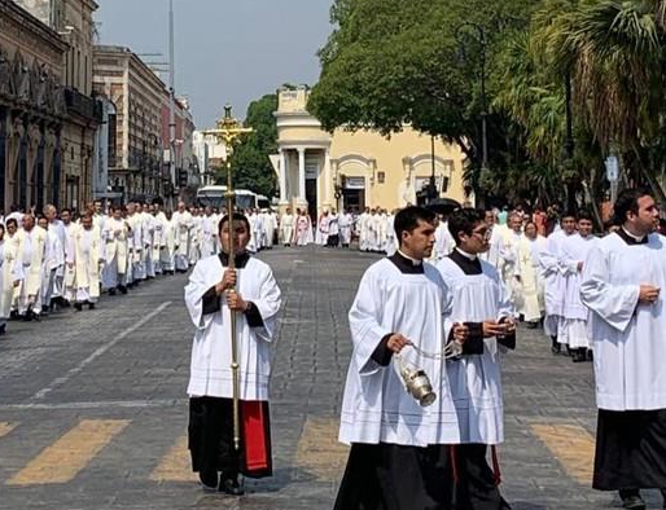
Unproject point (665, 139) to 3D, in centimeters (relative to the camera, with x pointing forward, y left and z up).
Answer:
(3721, -694, 243)

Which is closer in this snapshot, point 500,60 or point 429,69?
point 500,60

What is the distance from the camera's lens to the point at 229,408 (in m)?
10.8

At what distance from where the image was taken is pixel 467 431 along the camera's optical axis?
9.40 meters

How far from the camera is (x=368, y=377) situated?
9329mm

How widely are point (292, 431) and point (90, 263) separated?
20462 millimetres

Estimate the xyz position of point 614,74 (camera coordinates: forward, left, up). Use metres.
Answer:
(32.36, -5.13, 3.30)

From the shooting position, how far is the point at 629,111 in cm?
3330

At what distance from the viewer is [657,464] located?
1033cm

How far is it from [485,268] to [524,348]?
15755 mm

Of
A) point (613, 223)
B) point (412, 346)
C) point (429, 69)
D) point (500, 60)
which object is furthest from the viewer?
point (429, 69)

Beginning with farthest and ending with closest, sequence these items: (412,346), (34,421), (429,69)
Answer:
(429,69) > (34,421) > (412,346)

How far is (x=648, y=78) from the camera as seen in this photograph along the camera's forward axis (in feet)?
106

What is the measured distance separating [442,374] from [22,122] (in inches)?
2256

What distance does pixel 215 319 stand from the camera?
11.1 m

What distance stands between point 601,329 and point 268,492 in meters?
2.26

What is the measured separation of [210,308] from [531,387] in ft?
27.5

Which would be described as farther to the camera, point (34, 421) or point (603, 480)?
point (34, 421)

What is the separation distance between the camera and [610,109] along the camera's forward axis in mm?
33260

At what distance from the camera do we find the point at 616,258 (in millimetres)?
10848

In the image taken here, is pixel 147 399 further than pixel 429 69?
No

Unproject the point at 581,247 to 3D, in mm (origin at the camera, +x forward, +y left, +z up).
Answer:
(23548, -3277, 98)

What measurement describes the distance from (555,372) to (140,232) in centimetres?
2420
